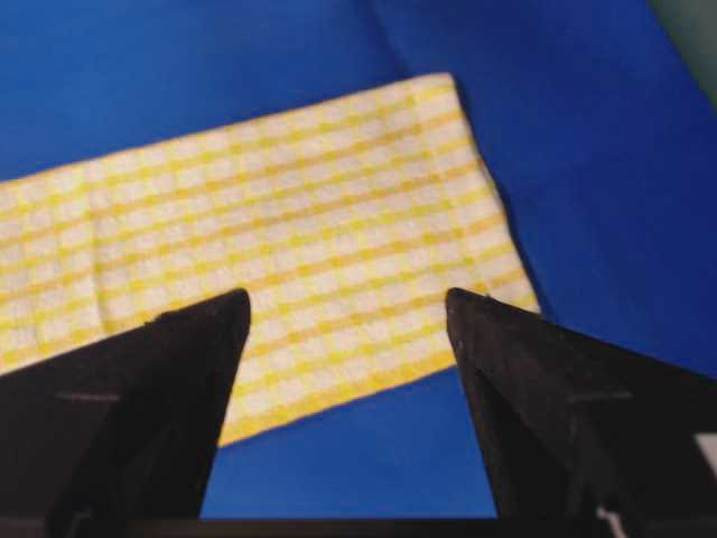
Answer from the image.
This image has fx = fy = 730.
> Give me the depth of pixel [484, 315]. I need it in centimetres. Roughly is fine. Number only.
13
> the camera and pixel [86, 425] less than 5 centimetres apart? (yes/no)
No.
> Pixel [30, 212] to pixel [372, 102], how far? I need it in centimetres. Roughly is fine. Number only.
16
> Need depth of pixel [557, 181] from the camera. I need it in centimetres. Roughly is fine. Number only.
33
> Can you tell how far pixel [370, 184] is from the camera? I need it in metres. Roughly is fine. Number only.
0.32
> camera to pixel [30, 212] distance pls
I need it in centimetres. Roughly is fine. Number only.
31
